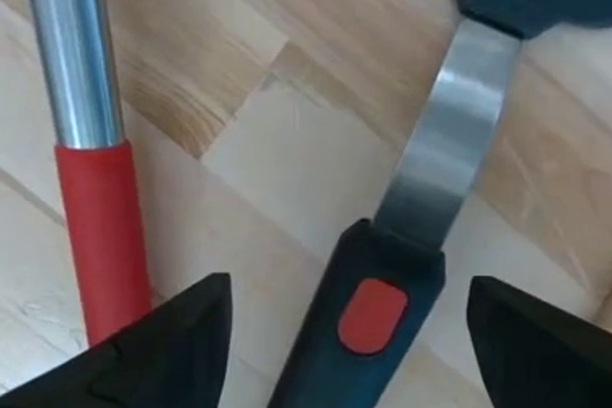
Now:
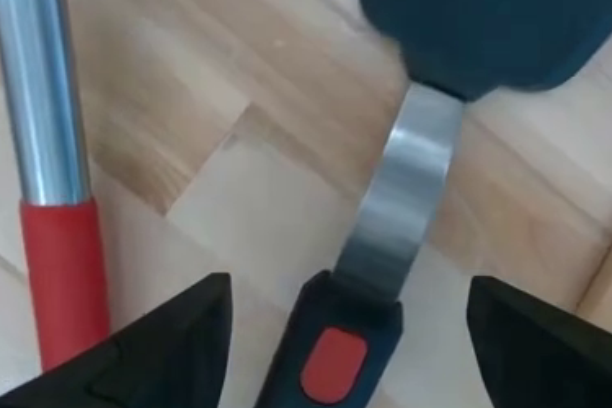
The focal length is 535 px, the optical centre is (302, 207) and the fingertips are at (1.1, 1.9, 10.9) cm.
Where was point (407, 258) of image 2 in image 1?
[450, 211]
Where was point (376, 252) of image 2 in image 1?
[417, 204]
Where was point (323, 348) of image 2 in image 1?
[361, 299]
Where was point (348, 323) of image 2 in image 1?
[387, 273]
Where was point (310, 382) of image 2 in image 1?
[347, 333]
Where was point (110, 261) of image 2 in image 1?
[146, 206]
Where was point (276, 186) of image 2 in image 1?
[315, 131]
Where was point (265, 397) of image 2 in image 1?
[299, 349]
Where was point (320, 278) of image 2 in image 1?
[359, 227]
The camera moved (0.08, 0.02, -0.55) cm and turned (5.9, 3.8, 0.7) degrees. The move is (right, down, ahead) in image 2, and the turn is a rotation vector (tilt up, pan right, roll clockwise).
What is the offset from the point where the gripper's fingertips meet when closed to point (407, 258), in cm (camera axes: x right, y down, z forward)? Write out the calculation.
Same point in image 1: (450, 211)
Lens distortion: small
Corrected for the turn = (450, 211) rotated by (-5.9, -3.8, -0.7) degrees = (414, 264)
Disparity in x = 414 - 407 = 7 px, too small to triangulate
Depth ≈ 13.1 cm
Right of the camera = (x - centre x) · depth / focal length = (407 - 302) · 13.1 / 535 = 2.6 cm
Down from the camera = (y - centre y) · depth / focal length = (258 - 207) · 13.1 / 535 = 1.2 cm
From the fingertips = (right, down, depth) - fingertips = (2.6, 1.2, 13.1) - (1.1, 1.9, 10.9) = (1.5, -0.7, 2.2) cm
Would the fingertips close on that exact spot? no
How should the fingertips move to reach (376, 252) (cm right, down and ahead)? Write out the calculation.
Same point in image 1: (417, 204)
Lens distortion: small
Corrected for the turn = (417, 204) rotated by (-5.9, -3.8, -0.7) degrees = (381, 258)
Disparity in y = 258 - 252 = 6 px, too small to triangulate
Depth ≈ 13.1 cm
Right of the camera = (x - centre x) · depth / focal length = (376 - 302) · 13.1 / 535 = 1.8 cm
Down from the camera = (y - centre y) · depth / focal length = (252 - 207) · 13.1 / 535 = 1.1 cm
From the fingertips = (right, down, depth) - fingertips = (1.8, 1.1, 13.1) - (1.1, 1.9, 10.9) = (0.7, -0.8, 2.2) cm
Would the fingertips close on that exact spot? no
